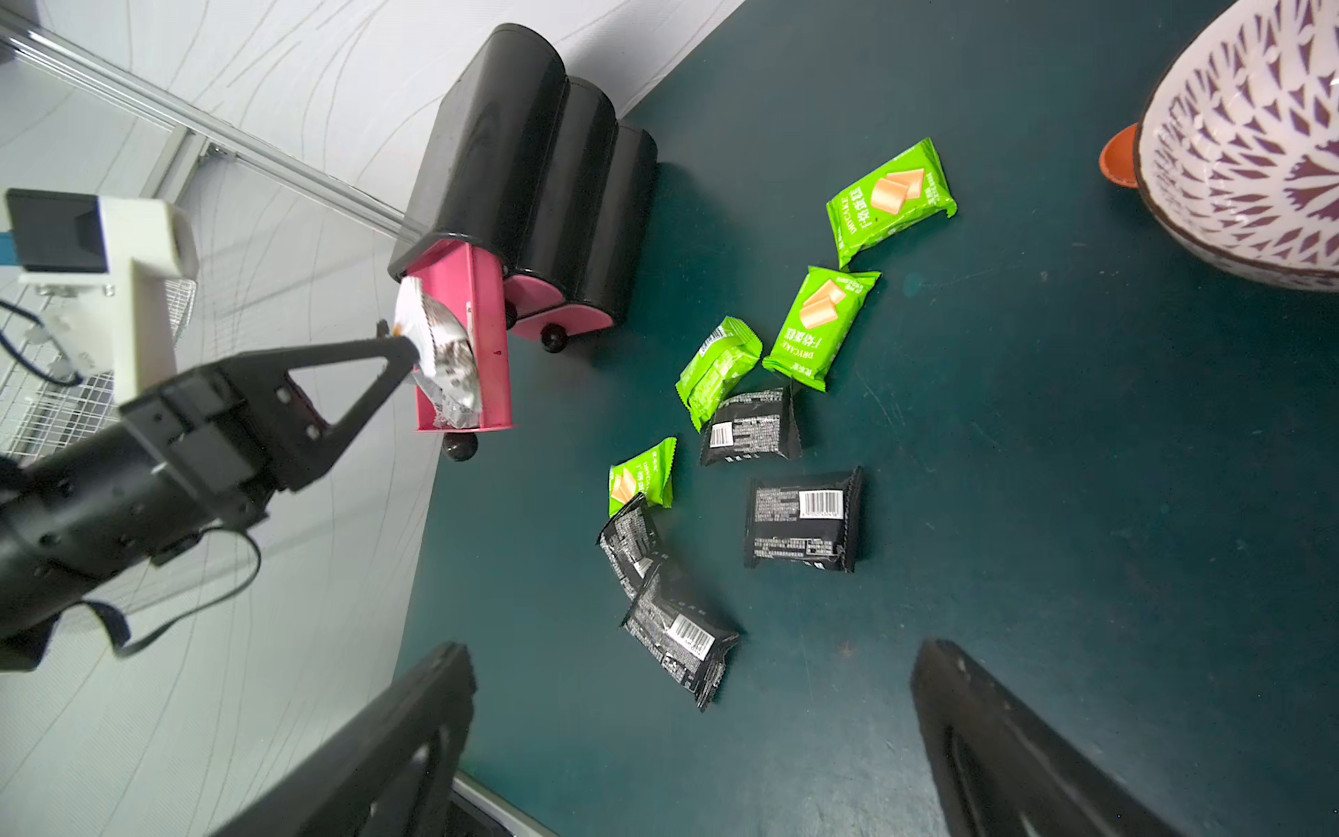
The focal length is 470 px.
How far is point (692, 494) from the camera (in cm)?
36.6
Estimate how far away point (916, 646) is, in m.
0.237
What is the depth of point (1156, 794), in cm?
17.2
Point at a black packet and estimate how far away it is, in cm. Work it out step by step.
Location: (802, 524)
Opposite edges: (747, 515), (859, 519)
Span in pixels = √((859 − 747)² + (519 − 515)²) = 112 px
Real span ≈ 7.2 cm
Depth = focal length × real span / span in pixels = 470 × 7.2 / 112 = 30.2 cm
